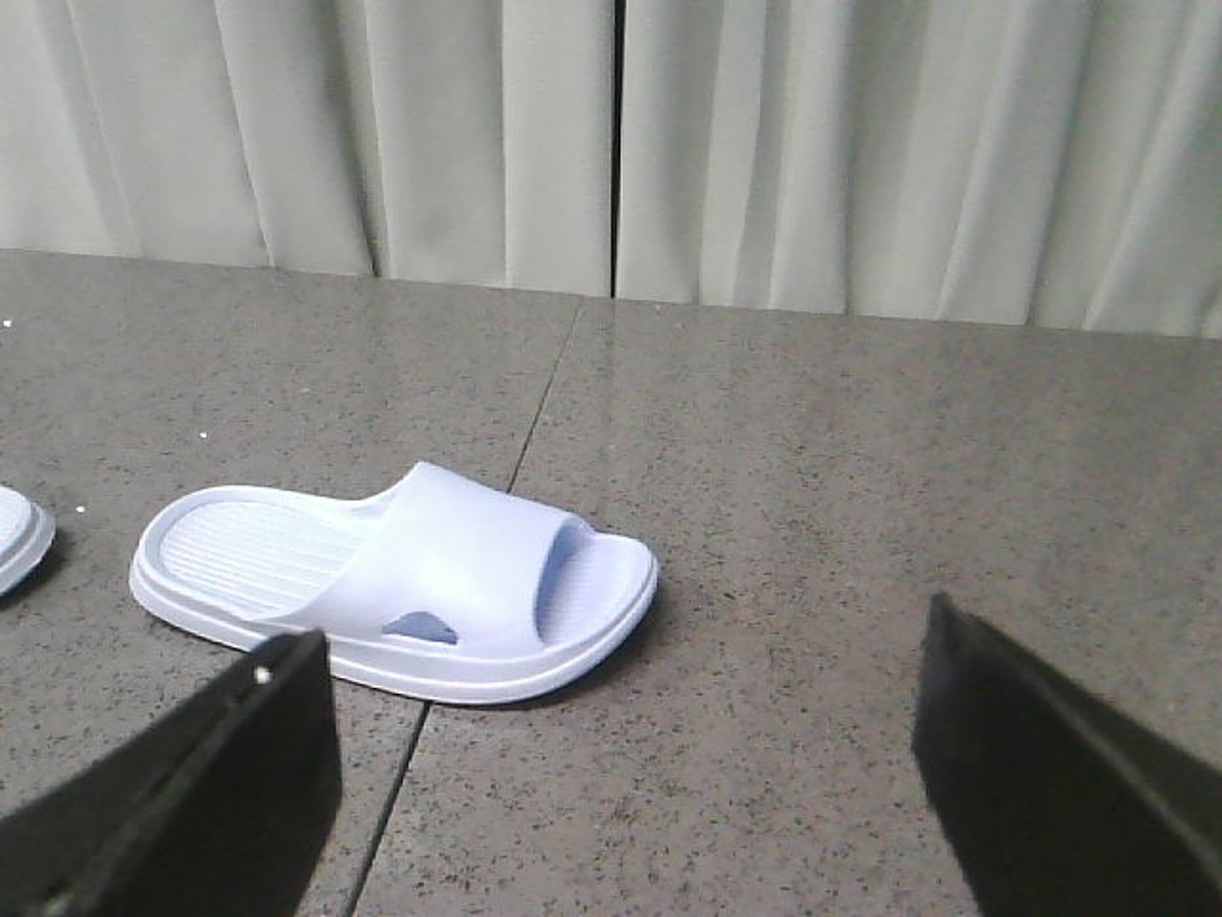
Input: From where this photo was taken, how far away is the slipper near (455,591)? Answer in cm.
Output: 39.6 centimetres
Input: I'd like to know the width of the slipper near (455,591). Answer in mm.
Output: 102 millimetres
